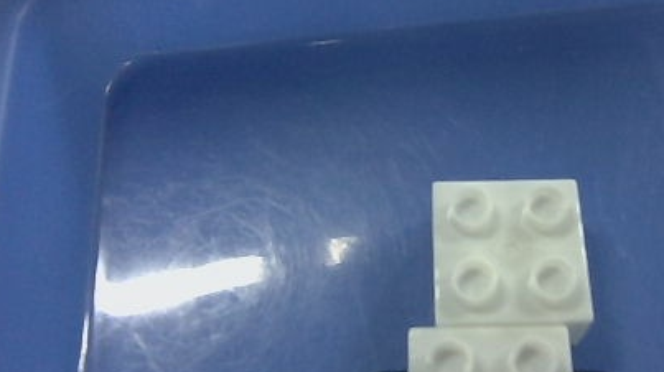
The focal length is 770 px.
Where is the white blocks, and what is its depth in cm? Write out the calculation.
Pixel: (506, 252)
Edge pixels: (434, 260), (587, 260)
Size in the image = 587 - 434 = 153 px
Actual size ≈ 3.2 cm
Distance = focal length * actual size / size in the image = 770 * 3.2 / 153 = 16.1 cm
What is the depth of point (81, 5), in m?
0.191
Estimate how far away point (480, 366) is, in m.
0.147
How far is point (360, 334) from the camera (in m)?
0.171
